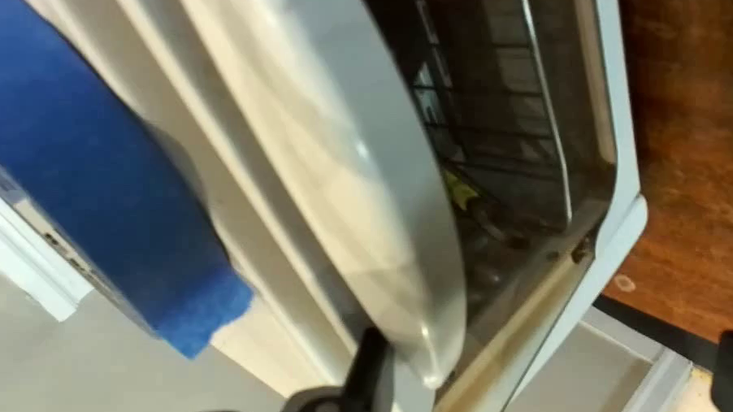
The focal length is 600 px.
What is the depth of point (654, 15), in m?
0.254
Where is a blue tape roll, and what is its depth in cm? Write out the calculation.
Location: (15, 97)
Endpoints: (30, 198), (125, 106)
Span in the image = sqrt((125 - 30)^2 + (198 - 106)^2) = 132 px
Physical span ≈ 2.6 cm
Depth = focal length * physical span / span in the image = 600 * 2.6 / 132 = 11.8 cm
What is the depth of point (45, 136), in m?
0.119
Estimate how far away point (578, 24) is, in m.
0.230
